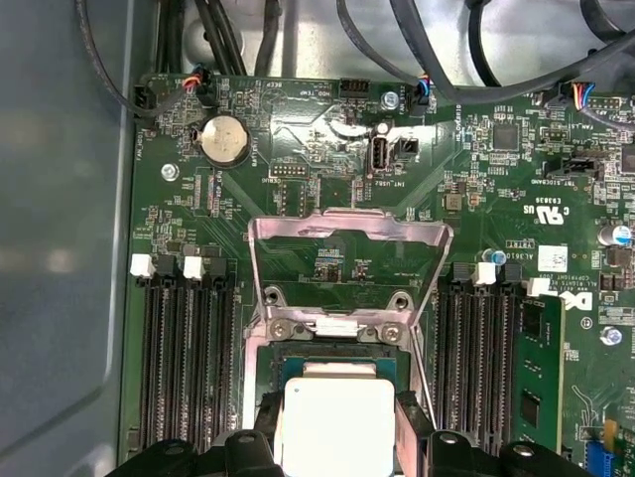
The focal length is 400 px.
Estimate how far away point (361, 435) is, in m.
0.150
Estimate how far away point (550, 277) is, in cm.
17.1
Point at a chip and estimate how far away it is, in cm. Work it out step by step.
Position in the image: (506, 133)
Edges: (493, 137), (518, 137)
Span in the image = 518 - 493 = 25 px
Actual span ≈ 1.1 cm
Depth = focal length × actual span / span in the image = 400 × 1.1 / 25 = 17.6 cm
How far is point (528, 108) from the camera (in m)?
0.173
